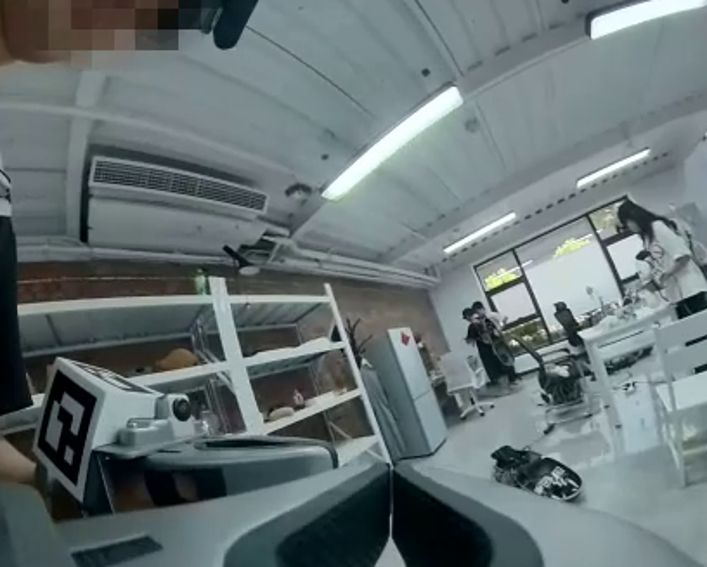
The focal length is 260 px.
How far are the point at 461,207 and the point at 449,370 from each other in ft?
7.439

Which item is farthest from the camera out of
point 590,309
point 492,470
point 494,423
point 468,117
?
point 590,309

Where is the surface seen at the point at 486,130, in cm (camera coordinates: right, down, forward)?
(119.9, -152.4, 223.0)

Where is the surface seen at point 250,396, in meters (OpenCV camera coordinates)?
(-0.625, 0.635, 1.423)

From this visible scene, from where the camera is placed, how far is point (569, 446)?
51.84 inches

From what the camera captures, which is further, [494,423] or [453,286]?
[453,286]

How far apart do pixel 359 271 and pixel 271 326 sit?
152.1cm

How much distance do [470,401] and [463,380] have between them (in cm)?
51.1

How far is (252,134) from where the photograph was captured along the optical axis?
1.791 metres

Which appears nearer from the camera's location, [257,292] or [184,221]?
[184,221]

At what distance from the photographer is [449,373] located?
328.0 cm

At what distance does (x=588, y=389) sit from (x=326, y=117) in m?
3.597

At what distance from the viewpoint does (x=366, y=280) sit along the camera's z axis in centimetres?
399.6

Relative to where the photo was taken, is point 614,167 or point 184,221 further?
point 614,167

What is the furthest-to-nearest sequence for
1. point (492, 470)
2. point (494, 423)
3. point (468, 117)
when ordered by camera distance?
1. point (494, 423)
2. point (468, 117)
3. point (492, 470)

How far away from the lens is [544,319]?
150.61 inches

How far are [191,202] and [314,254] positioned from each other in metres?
1.308

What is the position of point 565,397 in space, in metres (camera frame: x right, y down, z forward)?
(2.242, 1.141, 2.039)

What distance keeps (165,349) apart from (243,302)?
2.386 feet

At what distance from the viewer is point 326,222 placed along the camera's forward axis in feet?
10.044

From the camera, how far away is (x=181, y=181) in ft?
5.357

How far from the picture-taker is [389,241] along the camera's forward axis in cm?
394.0

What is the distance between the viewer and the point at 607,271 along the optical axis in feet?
10.627
